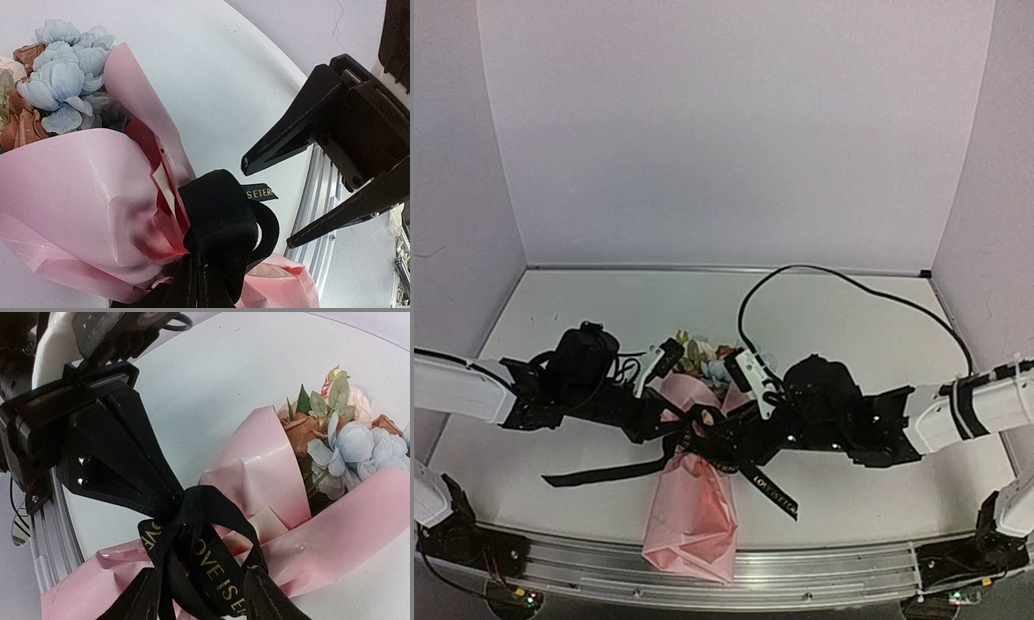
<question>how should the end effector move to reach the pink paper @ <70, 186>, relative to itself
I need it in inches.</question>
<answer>Left 2 inches, up 1 inch, forward 0 inches.</answer>
